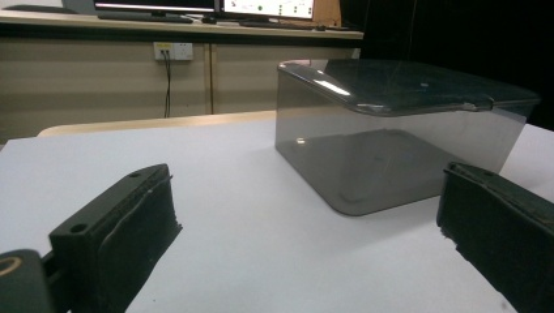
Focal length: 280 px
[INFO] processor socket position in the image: Not visible
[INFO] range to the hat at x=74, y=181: Not in the image
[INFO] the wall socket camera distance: 130.4 cm
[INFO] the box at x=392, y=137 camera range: 21.6 cm
